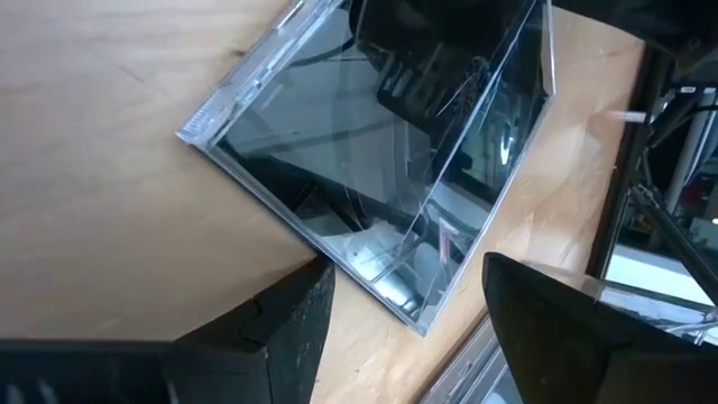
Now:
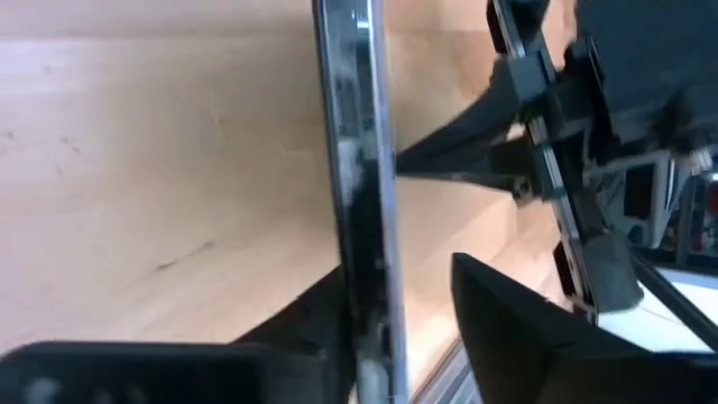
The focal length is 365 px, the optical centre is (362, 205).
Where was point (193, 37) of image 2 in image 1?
out of view
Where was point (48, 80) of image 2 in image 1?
out of view
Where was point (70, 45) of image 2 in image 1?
out of view
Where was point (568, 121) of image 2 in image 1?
moved
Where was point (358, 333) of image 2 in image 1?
on the gripper
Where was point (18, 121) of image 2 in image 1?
out of view
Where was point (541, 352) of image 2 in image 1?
on the gripper
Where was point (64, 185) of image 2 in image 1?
out of view
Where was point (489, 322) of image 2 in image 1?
on the gripper
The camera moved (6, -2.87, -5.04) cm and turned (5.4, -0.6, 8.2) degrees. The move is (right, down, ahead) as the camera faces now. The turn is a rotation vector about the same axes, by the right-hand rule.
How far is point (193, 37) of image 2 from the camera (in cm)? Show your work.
Match in image 1: out of view, so can't triangulate
Depth ≈ 13.2 cm
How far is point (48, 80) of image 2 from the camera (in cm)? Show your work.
Match in image 1: out of view, so can't triangulate
Depth ≈ 10.4 cm
